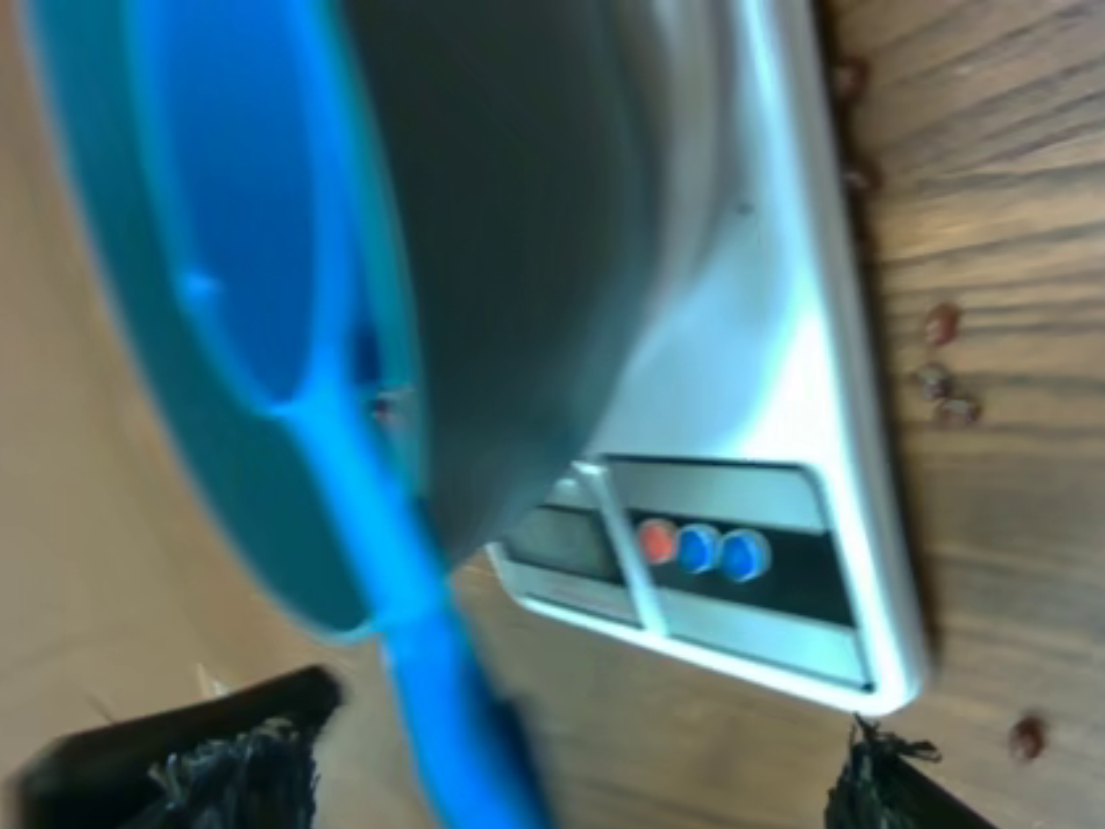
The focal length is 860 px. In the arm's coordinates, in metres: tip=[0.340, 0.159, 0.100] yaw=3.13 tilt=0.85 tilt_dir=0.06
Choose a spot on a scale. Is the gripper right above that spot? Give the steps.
Scale: at (711, 548)
Going straight down, the gripper lands at: (1019, 481)
Gap right in the picture: about -0.056 m
Gap up in the picture: about -0.035 m
Picture right, in the arm's axes = (cos(yaw), sin(yaw)) = (cos(3.13), sin(3.13)) = (-1.000, 0.012)
Picture up, in the arm's axes = (-sin(yaw), cos(yaw)) = (-0.012, -1.000)
Move = gap right * picture right + gap up * picture up = -0.056 * (-1.000, 0.012) + (-0.035) * (-0.012, -1.000) = (0.056, 0.034) m
New position = tip + move = (0.340, 0.159) + (0.056, 0.034) = (0.396, 0.193) m
Length of the move = sqrt(0.056^2 + 0.034^2) = 0.066 m
Lined up (within 0.02 m)? 0.066 >= 0.02, so no
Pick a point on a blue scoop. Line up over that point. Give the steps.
Blue scoop: at (203, 90)
Going straight down, the gripper lands at: (1019, 481)
Gap right in the picture: about -0.135 m
Gap up in the picture: about 0.063 m
Picture right, in the arm's axes = (cos(yaw), sin(yaw)) = (cos(3.13), sin(3.13)) = (-1.000, 0.012)
Picture up, in the arm's axes = (-sin(yaw), cos(yaw)) = (-0.012, -1.000)
Move = gap right * picture right + gap up * picture up = -0.135 * (-1.000, 0.012) + 0.063 * (-0.012, -1.000) = (0.134, -0.065) m
New position = tip + move = (0.340, 0.159) + (0.134, -0.065) = (0.474, 0.094) m
Length of the move = sqrt(0.134^2 + (-0.065)^2) = 0.149 m
Lined up already (within 0.02 m)? 0.149 >= 0.02, so no
